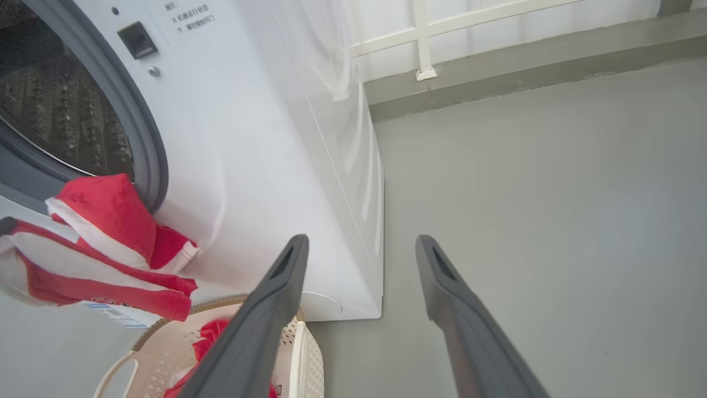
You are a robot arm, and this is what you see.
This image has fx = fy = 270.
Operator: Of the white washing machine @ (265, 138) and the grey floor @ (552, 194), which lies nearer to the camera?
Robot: the white washing machine
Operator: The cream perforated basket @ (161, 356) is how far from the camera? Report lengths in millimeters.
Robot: 435 millimeters
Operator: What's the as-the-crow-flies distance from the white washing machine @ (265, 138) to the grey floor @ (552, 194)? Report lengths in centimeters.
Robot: 60.9 centimeters
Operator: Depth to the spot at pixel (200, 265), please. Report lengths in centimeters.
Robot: 37.8 centimeters
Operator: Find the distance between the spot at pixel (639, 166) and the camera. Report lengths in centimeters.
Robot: 55.7 centimeters
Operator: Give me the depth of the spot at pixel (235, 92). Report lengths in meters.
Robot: 0.203 meters
